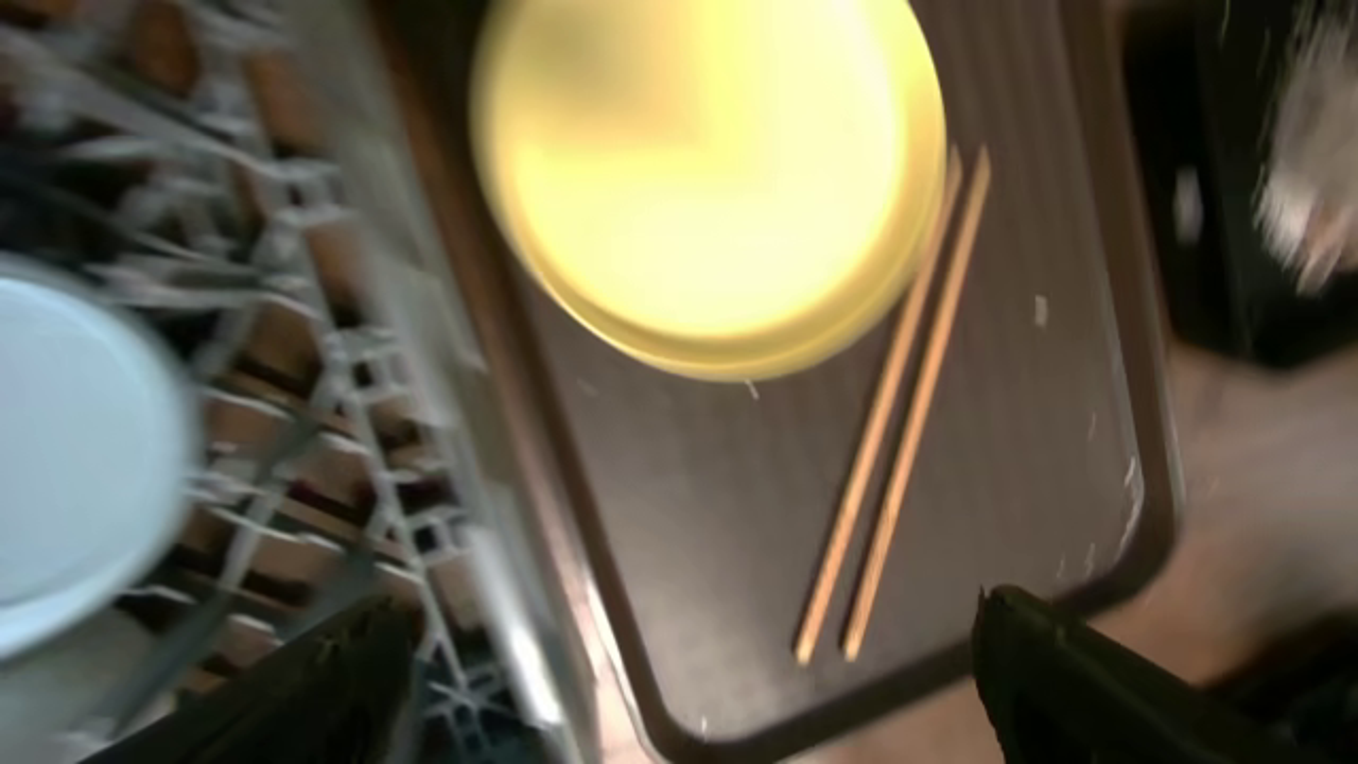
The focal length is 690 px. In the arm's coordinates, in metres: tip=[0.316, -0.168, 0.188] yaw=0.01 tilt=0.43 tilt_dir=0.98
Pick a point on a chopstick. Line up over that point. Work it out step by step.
Chopstick: at (917, 414)
Spot straight below the gripper: (563, 415)
Gap right in the image: about 0.164 m
Gap up in the image: about -0.005 m
Image right, in the arm's axes = (cos(yaw), sin(yaw)) = (cos(0.01), sin(0.01)) = (1.000, 0.010)
Image up, in the arm's axes = (-sin(yaw), cos(yaw)) = (-0.010, 1.000)
Move = gap right * image right + gap up * image up = 0.164 * (1.000, 0.010) + (-0.005) * (-0.010, 1.000) = (0.164, -0.003) m
Goal = tip + move = (0.316, -0.168) + (0.164, -0.003) = (0.480, -0.171) m
Distance to move = sqrt(0.164^2 + (-0.003)^2) = 0.164 m
Already lined up (within 0.02 m)? 0.164 >= 0.02, so no
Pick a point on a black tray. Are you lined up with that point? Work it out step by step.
Black tray: at (694, 467)
Spot straight below the gripper: (563, 415)
Gap right in the image: about 0.056 m
Gap up in the image: about -0.025 m
Image right, in the arm's axes = (cos(yaw), sin(yaw)) = (cos(0.01), sin(0.01)) = (1.000, 0.010)
Image up, in the arm's axes = (-sin(yaw), cos(yaw)) = (-0.010, 1.000)
Move = gap right * image right + gap up * image up = 0.056 * (1.000, 0.010) + (-0.025) * (-0.010, 1.000) = (0.056, -0.024) m
Goal = tip + move = (0.316, -0.168) + (0.056, -0.024) = (0.372, -0.192) m
Distance to move = sqrt(0.056^2 + (-0.024)^2) = 0.061 m
Lined up (within 0.02 m)? 0.061 >= 0.02, so no
